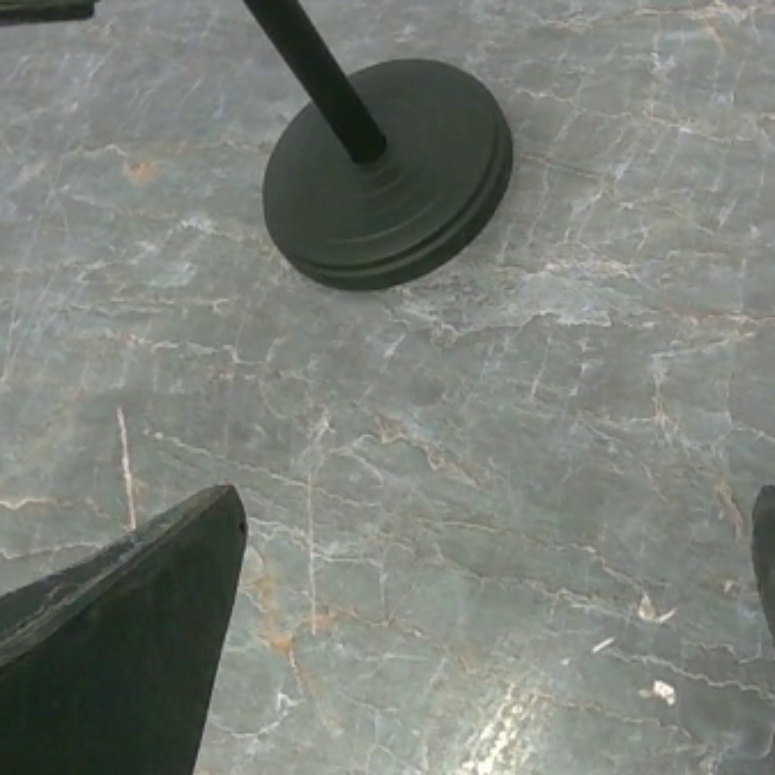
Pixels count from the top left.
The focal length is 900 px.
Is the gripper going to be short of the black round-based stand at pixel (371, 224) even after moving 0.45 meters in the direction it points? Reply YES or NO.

NO

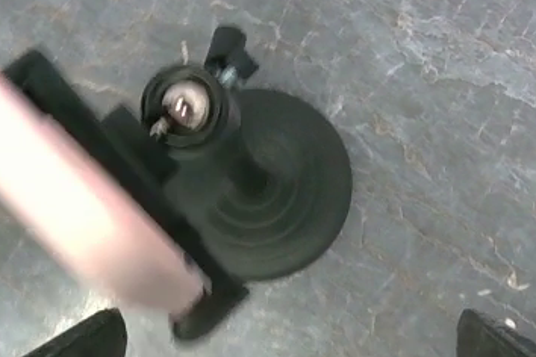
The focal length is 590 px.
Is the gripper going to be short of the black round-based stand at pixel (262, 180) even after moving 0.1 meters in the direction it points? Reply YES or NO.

YES

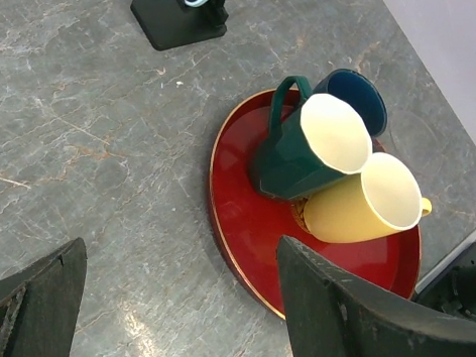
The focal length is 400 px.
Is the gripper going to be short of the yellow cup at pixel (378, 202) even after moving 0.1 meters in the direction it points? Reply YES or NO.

YES

